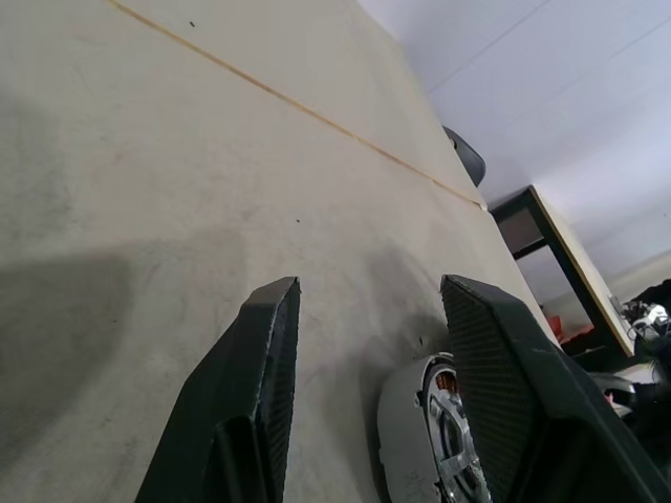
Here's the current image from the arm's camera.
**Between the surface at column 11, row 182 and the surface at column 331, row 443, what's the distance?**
~13.2 cm

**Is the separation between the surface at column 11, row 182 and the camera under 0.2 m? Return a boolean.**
true

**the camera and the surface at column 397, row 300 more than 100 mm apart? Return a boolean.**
true

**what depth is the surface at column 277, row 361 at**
Depth: 7.5 cm.

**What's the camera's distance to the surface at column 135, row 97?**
Roughly 16.3 cm.

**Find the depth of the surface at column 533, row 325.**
Its depth is about 7.4 cm.

